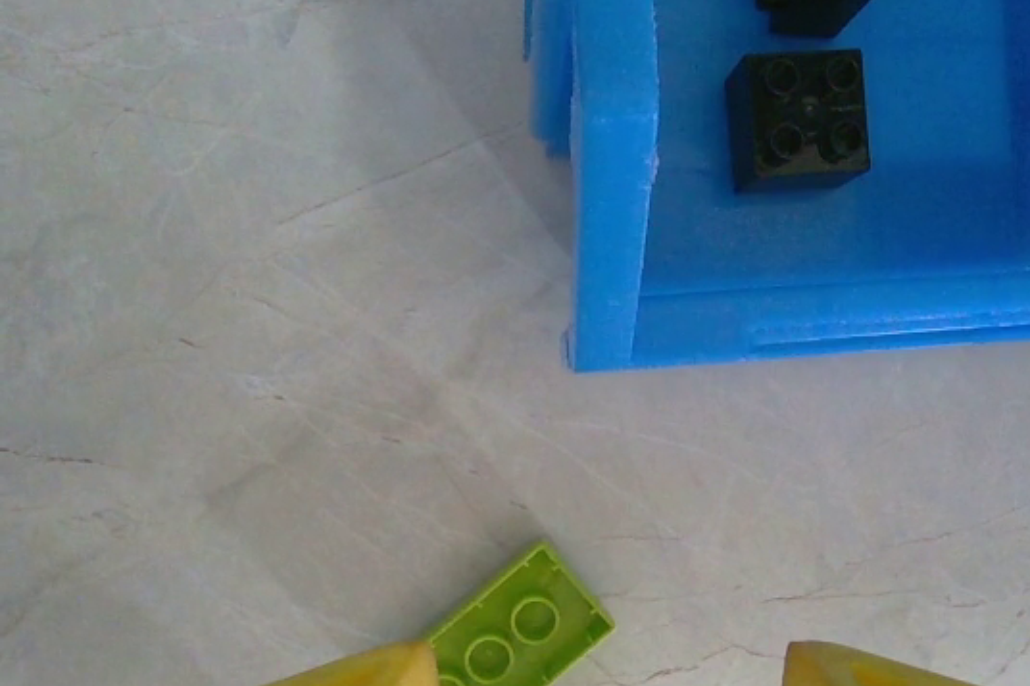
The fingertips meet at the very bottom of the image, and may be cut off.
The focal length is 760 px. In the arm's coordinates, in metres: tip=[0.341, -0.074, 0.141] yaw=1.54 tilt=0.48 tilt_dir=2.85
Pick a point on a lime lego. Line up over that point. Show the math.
Lime lego: at (515, 640)
Going straight down, the gripper lands at: (549, 527)
Error right in the picture ≈ -0.009 m
Error up in the picture ≈ -0.029 m
Picture right, in the arm's axes = (cos(yaw), sin(yaw)) = (cos(1.54), sin(1.54)) = (0.031, 1.000)
Picture up, in the arm's axes = (-sin(yaw), cos(yaw)) = (-1.000, 0.031)
Move = error right * picture right + error up * picture up = -0.009 * (0.031, 1.000) + (-0.029) * (-1.000, 0.031) = (0.029, -0.010) m
New position = tip + move = (0.341, -0.074) + (0.029, -0.010) = (0.370, -0.084) m
Distance to move = sqrt(0.029^2 + (-0.010)^2) = 0.031 m
Lined up to begin with (within 0.02 m)? 0.031 >= 0.02, so no
